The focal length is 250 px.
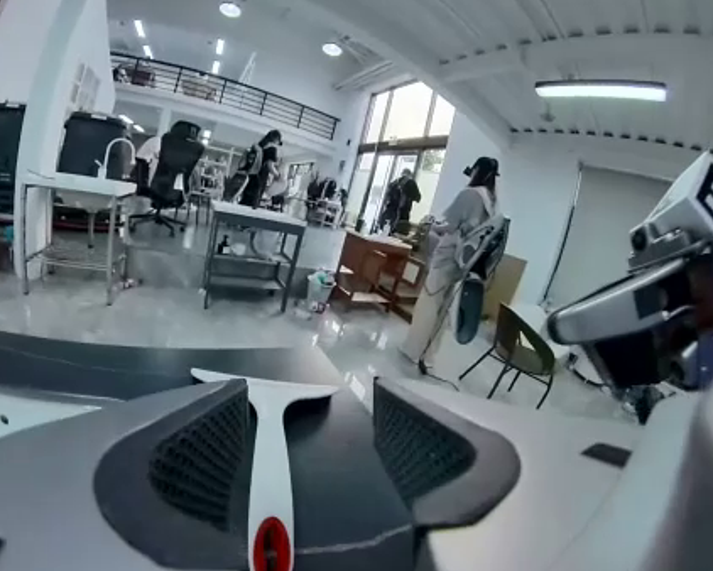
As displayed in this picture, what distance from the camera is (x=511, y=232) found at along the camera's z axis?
11.968 ft

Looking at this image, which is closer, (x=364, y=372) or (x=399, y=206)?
(x=364, y=372)

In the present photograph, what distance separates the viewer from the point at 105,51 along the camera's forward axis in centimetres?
167.9

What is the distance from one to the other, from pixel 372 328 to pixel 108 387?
224.9cm

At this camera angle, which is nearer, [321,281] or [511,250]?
[321,281]

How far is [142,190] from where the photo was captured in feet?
5.68

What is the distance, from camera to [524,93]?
7.586ft

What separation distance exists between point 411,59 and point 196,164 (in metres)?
2.44

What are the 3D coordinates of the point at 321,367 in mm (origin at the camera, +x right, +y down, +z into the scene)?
(-44, 109, 333)

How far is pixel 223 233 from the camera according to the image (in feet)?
5.64

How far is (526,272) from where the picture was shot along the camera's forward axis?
3498 mm

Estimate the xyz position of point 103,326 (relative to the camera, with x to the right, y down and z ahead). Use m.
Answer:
(-1.429, 0.294, 1.044)

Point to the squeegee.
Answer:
[266,478]

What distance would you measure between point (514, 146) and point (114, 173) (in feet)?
16.50

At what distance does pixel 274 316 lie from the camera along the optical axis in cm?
197.2

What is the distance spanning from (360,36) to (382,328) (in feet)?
9.10

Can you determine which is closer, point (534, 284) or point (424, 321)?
point (424, 321)

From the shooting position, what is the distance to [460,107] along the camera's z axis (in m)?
2.73
